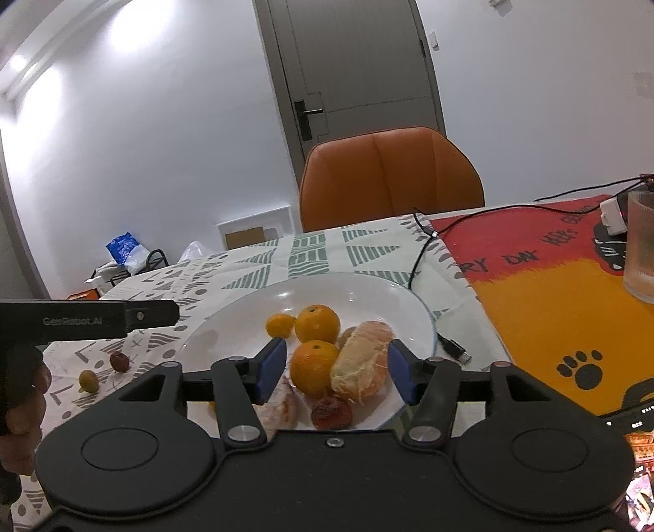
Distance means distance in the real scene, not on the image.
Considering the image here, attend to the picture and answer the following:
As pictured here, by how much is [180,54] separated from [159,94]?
0.273m

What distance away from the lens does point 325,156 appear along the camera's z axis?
750 mm

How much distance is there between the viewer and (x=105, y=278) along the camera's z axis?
176.3 centimetres

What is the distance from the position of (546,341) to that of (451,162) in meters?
0.623

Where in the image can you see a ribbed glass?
[642,246]

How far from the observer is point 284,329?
259 millimetres

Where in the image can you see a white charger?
[611,212]

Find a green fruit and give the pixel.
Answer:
(88, 380)

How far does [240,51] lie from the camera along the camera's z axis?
4.481ft

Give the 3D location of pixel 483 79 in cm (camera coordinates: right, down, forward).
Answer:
(60.8, -73.7, 93.7)

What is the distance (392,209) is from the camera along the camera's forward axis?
2.591ft

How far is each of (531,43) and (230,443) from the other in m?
1.041

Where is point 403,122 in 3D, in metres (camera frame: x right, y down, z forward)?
(0.414, -0.787, 1.524)

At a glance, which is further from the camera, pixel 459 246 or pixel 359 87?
pixel 359 87

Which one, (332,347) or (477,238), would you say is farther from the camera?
(477,238)

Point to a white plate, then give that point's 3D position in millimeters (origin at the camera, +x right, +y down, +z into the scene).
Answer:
(252,312), at (-72, 44, 291)

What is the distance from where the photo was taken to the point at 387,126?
1538mm

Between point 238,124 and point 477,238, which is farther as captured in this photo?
point 238,124

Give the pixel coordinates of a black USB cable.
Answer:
(450, 349)

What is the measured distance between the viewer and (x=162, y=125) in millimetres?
1526

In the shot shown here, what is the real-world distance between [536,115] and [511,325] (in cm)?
84.8

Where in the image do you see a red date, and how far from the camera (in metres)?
[119, 361], 0.279 metres

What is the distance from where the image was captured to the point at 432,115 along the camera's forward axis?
4.912ft
